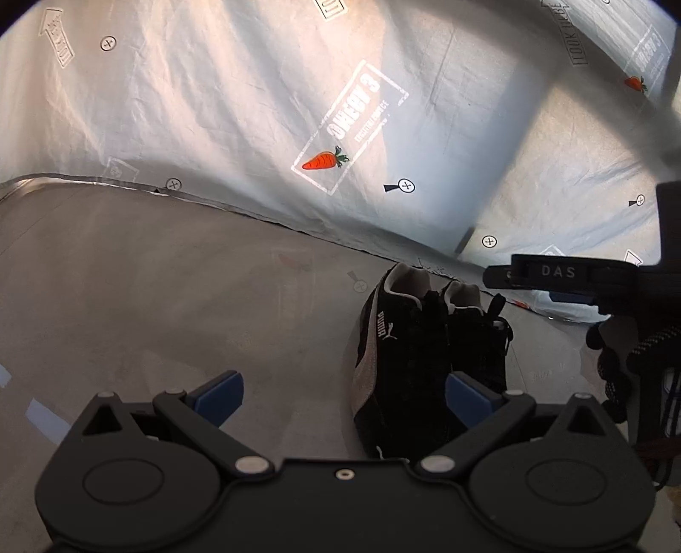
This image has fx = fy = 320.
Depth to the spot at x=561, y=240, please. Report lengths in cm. about 52.1cm
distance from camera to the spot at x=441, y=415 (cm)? about 25.7cm
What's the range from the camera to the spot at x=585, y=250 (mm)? about 525mm
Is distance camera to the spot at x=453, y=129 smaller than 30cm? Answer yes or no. no
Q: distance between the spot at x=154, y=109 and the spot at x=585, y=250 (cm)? about 86.0cm
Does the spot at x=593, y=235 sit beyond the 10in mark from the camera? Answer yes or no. yes
